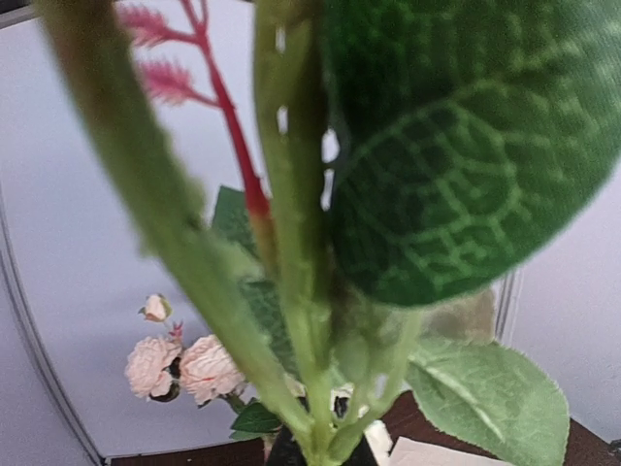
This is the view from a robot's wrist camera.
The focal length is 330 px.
pixel (62, 435) camera range: 465 mm
pixel (539, 324) camera range: 777 mm
pixel (507, 328) camera range: 890 mm
pixel (138, 330) camera range: 548 mm
pixel (51, 176) camera range: 428 mm
